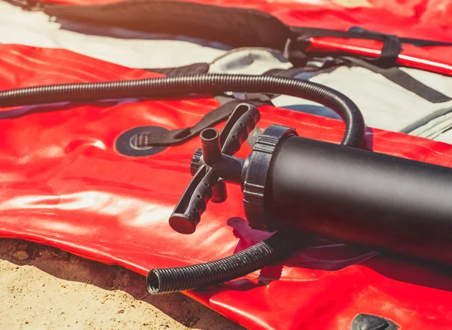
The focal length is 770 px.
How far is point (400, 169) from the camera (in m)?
0.96
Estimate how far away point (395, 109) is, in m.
1.37
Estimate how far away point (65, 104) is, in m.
1.42
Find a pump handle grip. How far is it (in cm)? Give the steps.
Position in the image: (212, 168)
Edges: (177, 231), (246, 103)
Size in pixels = √((246 − 177)² + (231 − 103)²) = 145 px
Physical size ≈ 19.0 cm
Distance = focal length × physical size / size in pixels = 770 × 19.0 / 145 = 100.9 cm
